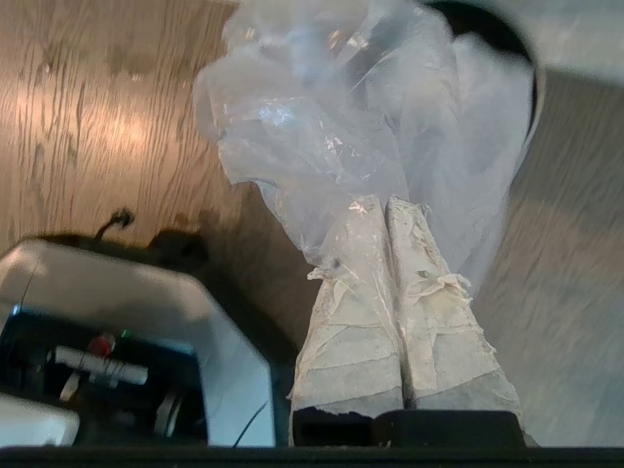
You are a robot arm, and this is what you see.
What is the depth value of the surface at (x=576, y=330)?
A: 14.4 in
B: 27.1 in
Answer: B: 27.1 in
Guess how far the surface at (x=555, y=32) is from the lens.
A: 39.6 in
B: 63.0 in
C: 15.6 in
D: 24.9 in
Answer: D: 24.9 in
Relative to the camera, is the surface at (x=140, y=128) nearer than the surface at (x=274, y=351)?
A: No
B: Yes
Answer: A: No
